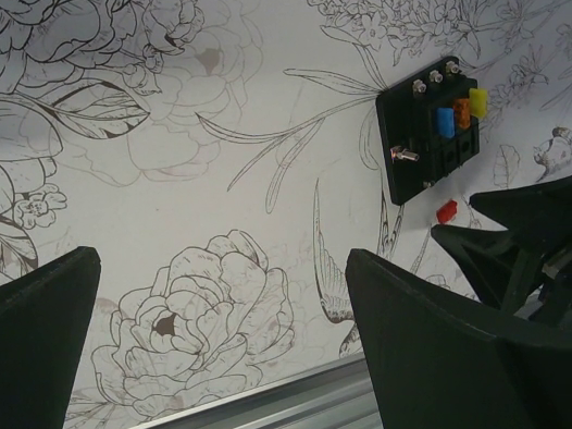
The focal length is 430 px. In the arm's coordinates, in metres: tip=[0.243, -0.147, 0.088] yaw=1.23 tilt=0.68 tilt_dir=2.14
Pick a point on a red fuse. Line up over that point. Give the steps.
Red fuse: pixel (447, 213)
Where the gripper would land: (141, 187)
Gap right in the picture ≈ 0.247 m
Gap up in the picture ≈ -0.058 m
Picture right, in the arm's axes = (cos(yaw), sin(yaw)) = (cos(1.23), sin(1.23)) = (0.334, 0.942)
Picture up, in the arm's axes = (-sin(yaw), cos(yaw)) = (-0.942, 0.334)
Move = gap right * picture right + gap up * picture up = 0.247 * (0.334, 0.942) + (-0.058) * (-0.942, 0.334) = (0.137, 0.213) m
New position = tip + move = (0.243, -0.147) + (0.137, 0.213) = (0.380, 0.066) m
Distance to move = sqrt(0.137^2 + 0.213^2) = 0.253 m
Lined up before moving (within 0.02 m)? 0.253 >= 0.02, so no
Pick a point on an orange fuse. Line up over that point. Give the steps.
Orange fuse: pixel (461, 106)
Where the gripper would land: (141, 187)
Gap right in the picture ≈ 0.201 m
Gap up in the picture ≈ 0.033 m
Picture right, in the arm's axes = (cos(yaw), sin(yaw)) = (cos(1.23), sin(1.23)) = (0.334, 0.942)
Picture up, in the arm's axes = (-sin(yaw), cos(yaw)) = (-0.942, 0.334)
Move = gap right * picture right + gap up * picture up = 0.201 * (0.334, 0.942) + 0.033 * (-0.942, 0.334) = (0.036, 0.200) m
New position = tip + move = (0.243, -0.147) + (0.036, 0.200) = (0.279, 0.053) m
Distance to move = sqrt(0.036^2 + 0.200^2) = 0.203 m
Lined up before moving (within 0.02 m)? 0.203 >= 0.02, so no
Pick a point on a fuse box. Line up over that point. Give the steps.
Fuse box: pixel (430, 111)
Where the gripper would land: (141, 187)
Gap right in the picture ≈ 0.182 m
Gap up in the picture ≈ 0.031 m
Picture right, in the arm's axes = (cos(yaw), sin(yaw)) = (cos(1.23), sin(1.23)) = (0.334, 0.942)
Picture up, in the arm's axes = (-sin(yaw), cos(yaw)) = (-0.942, 0.334)
Move = gap right * picture right + gap up * picture up = 0.182 * (0.334, 0.942) + 0.031 * (-0.942, 0.334) = (0.032, 0.182) m
New position = tip + move = (0.243, -0.147) + (0.032, 0.182) = (0.275, 0.035) m
Distance to move = sqrt(0.032^2 + 0.182^2) = 0.185 m
Lined up before moving (within 0.02 m)? 0.185 >= 0.02, so no
